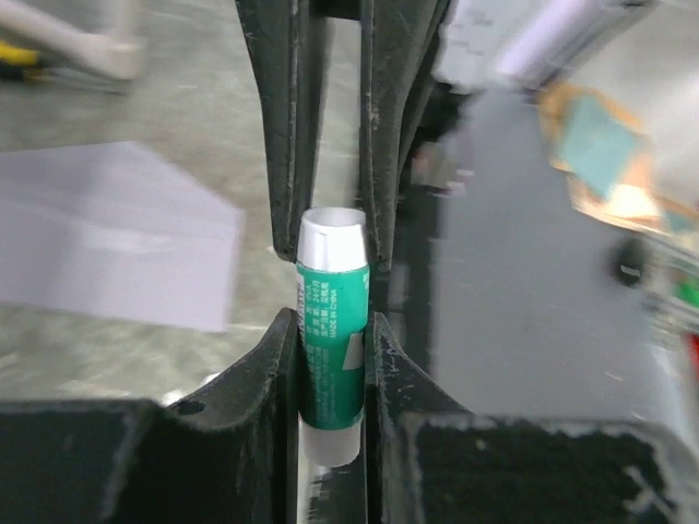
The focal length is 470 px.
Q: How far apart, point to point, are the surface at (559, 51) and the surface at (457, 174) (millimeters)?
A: 317mm
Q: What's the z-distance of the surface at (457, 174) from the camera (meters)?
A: 0.651m
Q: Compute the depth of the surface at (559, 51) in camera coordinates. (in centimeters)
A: 76.3cm
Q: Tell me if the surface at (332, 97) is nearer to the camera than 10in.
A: No
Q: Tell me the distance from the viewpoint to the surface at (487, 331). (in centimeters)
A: 56.3cm
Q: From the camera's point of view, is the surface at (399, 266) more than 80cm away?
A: No
